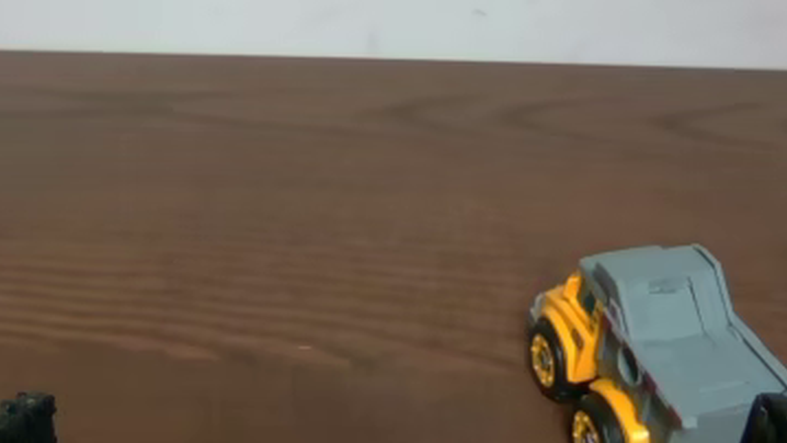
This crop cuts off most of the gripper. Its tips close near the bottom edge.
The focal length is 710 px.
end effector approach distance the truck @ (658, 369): 0.12 metres
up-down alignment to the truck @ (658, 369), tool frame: down: 0.09 metres
